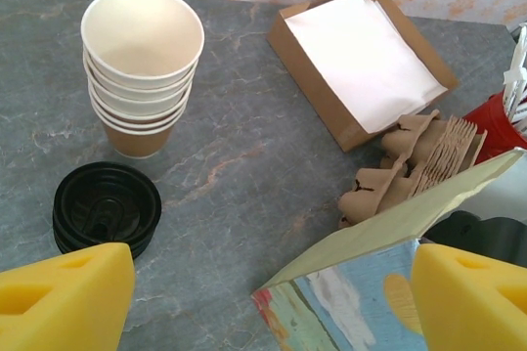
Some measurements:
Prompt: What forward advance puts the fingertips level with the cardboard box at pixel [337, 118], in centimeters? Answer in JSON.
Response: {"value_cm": 37.9}

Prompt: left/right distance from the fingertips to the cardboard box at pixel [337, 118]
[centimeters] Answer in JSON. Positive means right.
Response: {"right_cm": 8.4}

